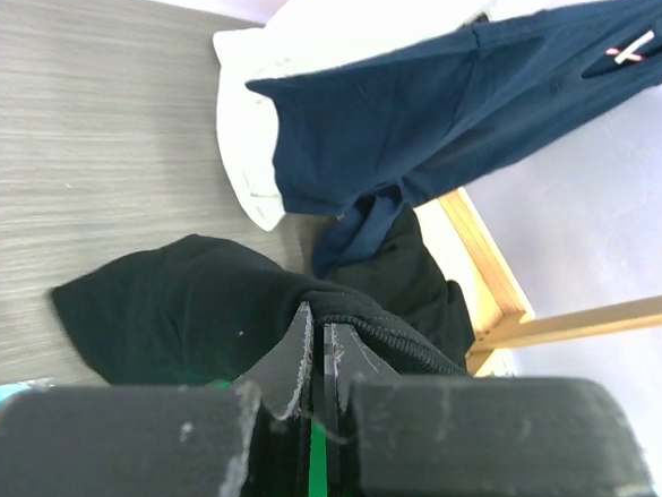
Looking at this photo, would you say the spot at pixel (x=551, y=198) is nearer to the camera than the spot at pixel (x=347, y=239)?
no
Looking at this photo, would you say the spot at pixel (x=198, y=208) is nearer to the camera than the spot at pixel (x=324, y=202)?
no
Looking at this photo, would you say the spot at pixel (x=341, y=44) is nearer to the camera than the spot at pixel (x=118, y=30)?
yes
Has the spot at pixel (x=340, y=127) got more than 20 cm of space between it and the camera?
yes
